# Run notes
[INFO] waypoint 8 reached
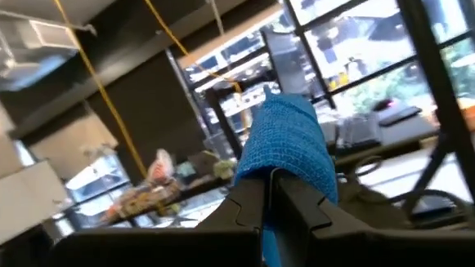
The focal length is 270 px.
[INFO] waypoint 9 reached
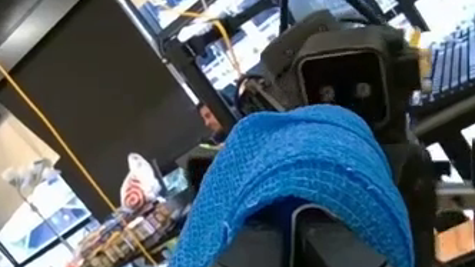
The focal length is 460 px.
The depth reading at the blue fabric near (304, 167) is 0.11 m.
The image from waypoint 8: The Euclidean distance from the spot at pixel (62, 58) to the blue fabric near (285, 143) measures 4.20 m.
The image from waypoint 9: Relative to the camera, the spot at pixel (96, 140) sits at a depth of 3.85 m.
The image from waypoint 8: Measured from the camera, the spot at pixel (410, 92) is 3.11 m away.
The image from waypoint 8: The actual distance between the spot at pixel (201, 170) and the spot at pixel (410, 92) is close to 2.61 m.
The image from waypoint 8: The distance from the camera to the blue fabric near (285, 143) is 0.11 m.
